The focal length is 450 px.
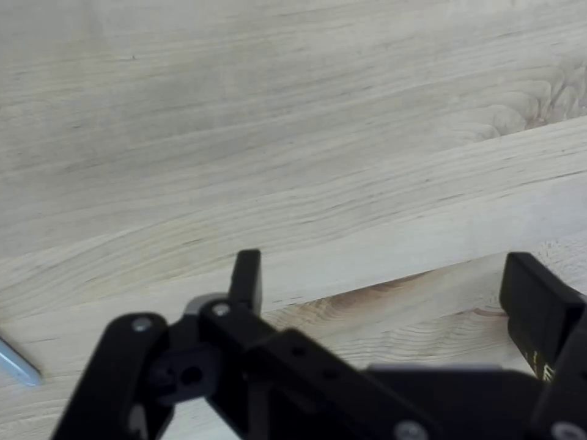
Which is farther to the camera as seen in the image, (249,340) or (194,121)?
(194,121)

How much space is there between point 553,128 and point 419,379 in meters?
0.258

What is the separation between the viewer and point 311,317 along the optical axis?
32.1 centimetres

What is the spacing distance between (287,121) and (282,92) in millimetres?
17

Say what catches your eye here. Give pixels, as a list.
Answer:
- cup (535, 360)

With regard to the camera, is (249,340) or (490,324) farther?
(490,324)

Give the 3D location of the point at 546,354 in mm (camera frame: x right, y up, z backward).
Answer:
(76, -40, -133)

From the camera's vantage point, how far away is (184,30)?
0.795ft

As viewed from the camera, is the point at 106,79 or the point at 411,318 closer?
the point at 106,79

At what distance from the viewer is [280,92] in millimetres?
260

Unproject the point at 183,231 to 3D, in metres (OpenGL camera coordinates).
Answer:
(-0.069, -0.008, -0.285)

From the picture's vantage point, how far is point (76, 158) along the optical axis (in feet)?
0.856

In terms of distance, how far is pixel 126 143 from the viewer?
0.856 ft

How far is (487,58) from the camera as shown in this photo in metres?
0.266

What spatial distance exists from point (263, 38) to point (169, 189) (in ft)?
0.341

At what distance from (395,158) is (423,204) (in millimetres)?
39

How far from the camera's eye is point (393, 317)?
1.082 ft

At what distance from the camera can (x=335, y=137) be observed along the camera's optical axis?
0.897 feet
